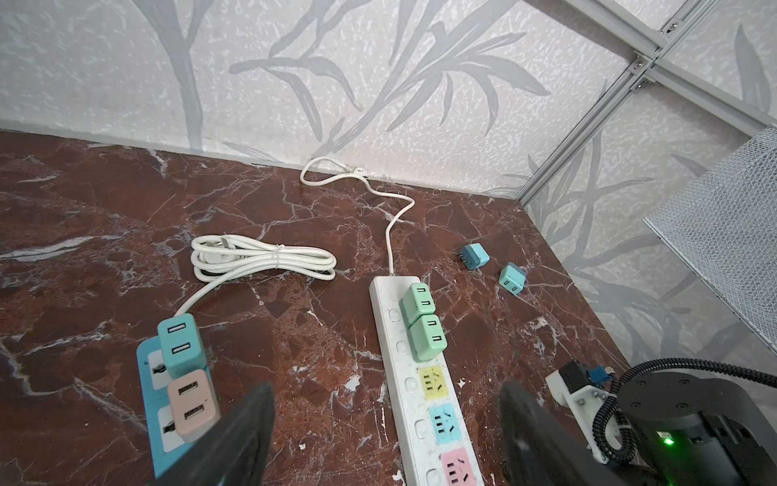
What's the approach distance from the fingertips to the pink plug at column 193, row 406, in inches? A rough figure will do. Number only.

3

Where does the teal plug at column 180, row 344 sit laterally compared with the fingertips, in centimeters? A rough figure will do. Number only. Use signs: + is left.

17

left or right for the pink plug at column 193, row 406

left

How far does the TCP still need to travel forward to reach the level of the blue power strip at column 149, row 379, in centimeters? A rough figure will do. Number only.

11

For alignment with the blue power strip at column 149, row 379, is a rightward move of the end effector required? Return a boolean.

false

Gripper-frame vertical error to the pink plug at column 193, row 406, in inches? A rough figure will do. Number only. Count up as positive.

-4

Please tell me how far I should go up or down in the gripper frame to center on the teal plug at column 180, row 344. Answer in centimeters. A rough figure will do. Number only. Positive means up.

-9

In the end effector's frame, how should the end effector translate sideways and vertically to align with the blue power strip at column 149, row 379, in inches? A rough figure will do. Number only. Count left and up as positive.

[8, -5]

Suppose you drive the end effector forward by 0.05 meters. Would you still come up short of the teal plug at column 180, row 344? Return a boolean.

true

